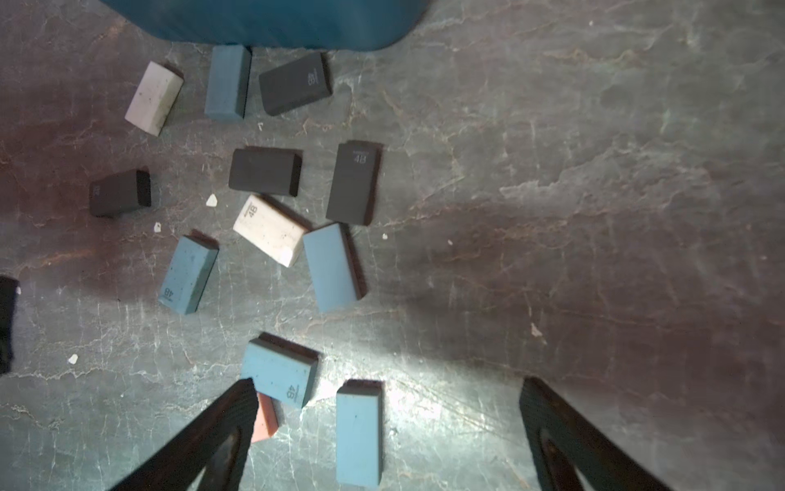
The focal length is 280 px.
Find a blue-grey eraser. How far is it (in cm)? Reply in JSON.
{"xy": [189, 266], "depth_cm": 18.1}
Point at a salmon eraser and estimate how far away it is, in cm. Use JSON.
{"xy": [265, 425], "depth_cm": 16.3}
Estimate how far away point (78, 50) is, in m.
0.230
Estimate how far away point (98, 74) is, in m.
0.223
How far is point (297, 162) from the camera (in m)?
0.176
